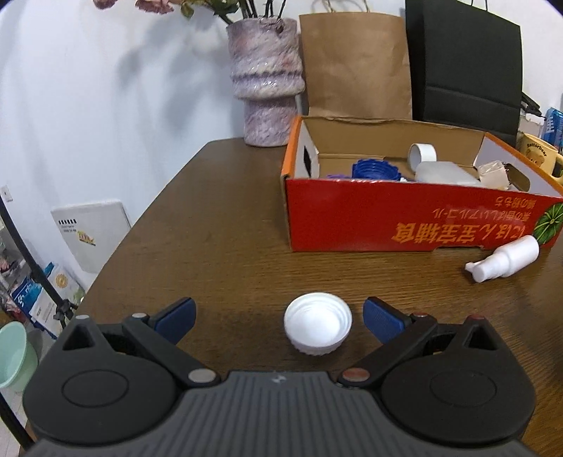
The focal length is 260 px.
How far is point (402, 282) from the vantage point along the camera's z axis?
19.1cm

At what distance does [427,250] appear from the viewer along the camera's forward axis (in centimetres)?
21.1

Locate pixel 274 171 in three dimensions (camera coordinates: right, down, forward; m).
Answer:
(-0.008, -0.092, 0.373)

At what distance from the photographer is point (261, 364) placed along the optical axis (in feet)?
0.49

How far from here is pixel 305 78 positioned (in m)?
0.45

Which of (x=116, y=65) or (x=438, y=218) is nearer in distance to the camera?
(x=438, y=218)

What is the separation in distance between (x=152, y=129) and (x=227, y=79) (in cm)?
23.3

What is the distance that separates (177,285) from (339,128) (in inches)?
12.34

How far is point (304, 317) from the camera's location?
0.15 m

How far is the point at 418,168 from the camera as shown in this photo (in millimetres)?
278

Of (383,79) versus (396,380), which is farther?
(383,79)

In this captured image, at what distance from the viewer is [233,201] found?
31.2 cm

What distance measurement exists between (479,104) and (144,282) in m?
0.61

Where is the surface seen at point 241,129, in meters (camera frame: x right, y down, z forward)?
(-0.088, -0.238, 0.560)

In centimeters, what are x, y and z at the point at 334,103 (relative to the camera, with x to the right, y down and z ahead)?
(10.5, -25.0, 45.3)

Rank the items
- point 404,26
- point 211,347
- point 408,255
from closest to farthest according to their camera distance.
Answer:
point 211,347
point 408,255
point 404,26

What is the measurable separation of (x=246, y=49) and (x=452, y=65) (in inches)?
14.59

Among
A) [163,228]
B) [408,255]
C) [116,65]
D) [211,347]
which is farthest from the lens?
[116,65]

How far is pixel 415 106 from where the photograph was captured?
419 mm

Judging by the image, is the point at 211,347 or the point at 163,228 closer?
the point at 211,347

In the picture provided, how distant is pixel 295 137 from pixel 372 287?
6.81 inches

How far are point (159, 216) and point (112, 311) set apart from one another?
145 millimetres

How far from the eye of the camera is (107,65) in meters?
0.46
